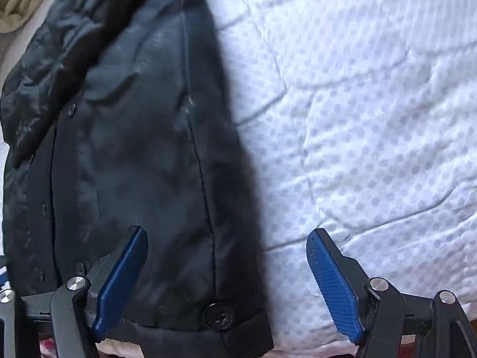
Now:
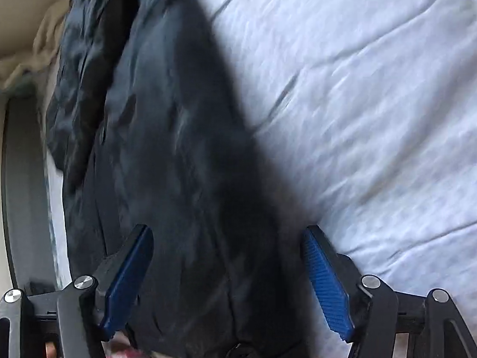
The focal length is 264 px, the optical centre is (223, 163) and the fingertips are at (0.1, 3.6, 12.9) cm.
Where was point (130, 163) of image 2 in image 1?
[107, 139]
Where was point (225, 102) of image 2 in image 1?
[221, 99]
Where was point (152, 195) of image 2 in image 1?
[131, 168]
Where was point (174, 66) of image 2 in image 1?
[188, 59]
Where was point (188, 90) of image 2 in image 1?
[198, 82]
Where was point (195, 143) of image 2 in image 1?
[198, 126]
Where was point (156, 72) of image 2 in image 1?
[169, 61]
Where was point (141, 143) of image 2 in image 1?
[130, 121]
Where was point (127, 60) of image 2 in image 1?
[128, 43]
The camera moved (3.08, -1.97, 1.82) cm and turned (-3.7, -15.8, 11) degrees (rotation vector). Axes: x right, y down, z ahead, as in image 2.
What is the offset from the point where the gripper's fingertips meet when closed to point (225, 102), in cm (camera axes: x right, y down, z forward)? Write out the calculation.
Same point in image 1: (221, 99)
Lens distortion: small
Without the rotation = (221, 99) rotated by (3.7, 15.8, -11) degrees = (281, 73)
Disparity in x = 281 − 225 = 56 px
Pixels from centre = 281 − 223 = 58 px
Depth = (focal length × move right − pixels from centre × move ahead) / disparity = (264 × 3.08 − 58 × 1.82) / 56 = (813.12 − 105.56) / 56 = 707.56 / 56 = 12.6 cm
Right of the camera = (x − centre x) × depth / focal length = (225 − 223) × 12.6 / 264 = 0.1 cm
Down from the camera = (y − centre y) × depth / focal length = (102 − 163) × 12.6 / 264 = -2.9 cm
From the fingertips = (right, down, depth) − fingertips = (0.1, -2.9, 12.6) − (0.1, 3.6, 12.9) = (0.0, -6.5, -0.3) cm
Is that point where the fingertips would close? no
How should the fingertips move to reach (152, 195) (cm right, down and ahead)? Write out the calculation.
Same point in image 1: (131, 168)
Lens distortion: small
Without the rotation = (131, 168) rotated by (3.7, 15.8, -11) degrees = (208, 161)
Disparity in x = 208 − 152 = 56 px
Pixels from centre = 208 − 223 = -15 px
Depth = (focal length × move right − pixels from centre × move ahead) / disparity = (264 × 3.08 − (-15) × 1.82) / 56 = (813.12 − (-27.3)) / 56 = 840.42 / 56 = 15.0 cm
Right of the camera ≈ -4.2 cm
Down from the camera ≈ 1.9 cm
From the fingertips = (right, down, depth) − fingertips = (-4.2, 1.9, 15.0) − (0.1, 3.6, 12.9) = (-4.3, -1.7, 2.1) cm
Is that point where the fingertips would close? no
